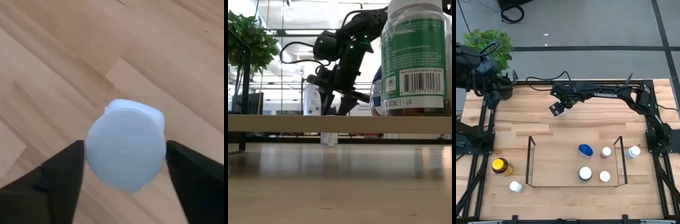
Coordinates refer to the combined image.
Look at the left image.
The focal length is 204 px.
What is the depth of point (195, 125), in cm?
17.9
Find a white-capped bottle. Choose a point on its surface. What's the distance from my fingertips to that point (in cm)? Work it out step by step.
Where the fingertips would meet: at (128, 147), depth ≈ 10.9 cm
White-capped bottle: at (125, 152), depth ≈ 10.4 cm
Ahead = object depth − fingertip depth = 10.4 − 10.9 = -0.5 cm
Right of the fingertips ≈ -0.2 cm
Down from the fingertips ≈ 0.2 cm
Distance = √(ahead² + right² + down²) = √((-0.5)² + (-0.2)² + 0.2²) = 0.6 cm
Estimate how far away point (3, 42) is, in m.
0.210
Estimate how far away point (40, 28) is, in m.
0.204
